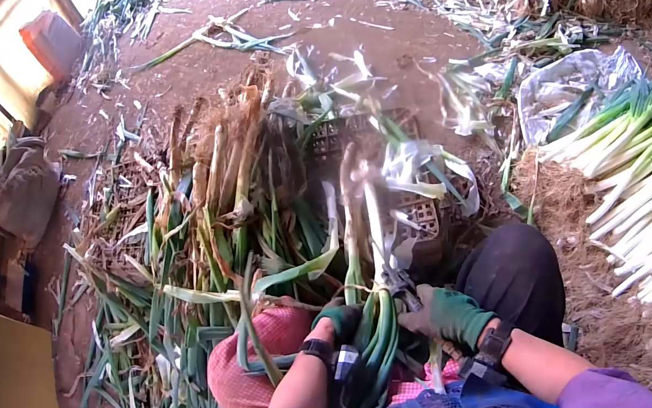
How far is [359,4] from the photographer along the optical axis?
145.4 cm

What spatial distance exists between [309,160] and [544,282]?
2.168 feet

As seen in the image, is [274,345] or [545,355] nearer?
[545,355]

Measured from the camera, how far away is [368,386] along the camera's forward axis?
18.96 inches

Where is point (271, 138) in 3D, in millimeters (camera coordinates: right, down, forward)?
(-144, -166, 855)

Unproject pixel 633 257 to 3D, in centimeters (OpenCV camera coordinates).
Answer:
(74.7, 15.4, 57.0)

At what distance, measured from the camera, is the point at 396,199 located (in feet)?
2.513

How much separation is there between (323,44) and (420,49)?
42.4 cm

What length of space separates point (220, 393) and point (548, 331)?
52.9 cm

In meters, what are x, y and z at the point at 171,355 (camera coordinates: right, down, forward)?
(-0.456, 0.422, 0.816)

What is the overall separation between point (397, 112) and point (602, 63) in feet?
3.577

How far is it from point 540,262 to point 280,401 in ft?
1.372

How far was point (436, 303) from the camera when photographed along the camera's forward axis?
47.2 centimetres

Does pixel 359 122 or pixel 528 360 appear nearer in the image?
pixel 528 360

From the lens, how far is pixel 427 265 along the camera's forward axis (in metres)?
0.885

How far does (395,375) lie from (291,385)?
0.257 meters

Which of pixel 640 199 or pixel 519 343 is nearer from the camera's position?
pixel 519 343

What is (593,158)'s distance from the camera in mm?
714

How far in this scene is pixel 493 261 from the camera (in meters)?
0.476

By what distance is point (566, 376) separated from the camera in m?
0.309

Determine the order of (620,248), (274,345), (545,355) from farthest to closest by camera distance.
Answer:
(620,248), (274,345), (545,355)

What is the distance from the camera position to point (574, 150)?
80.0 cm

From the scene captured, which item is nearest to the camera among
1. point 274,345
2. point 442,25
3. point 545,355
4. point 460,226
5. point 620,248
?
point 545,355
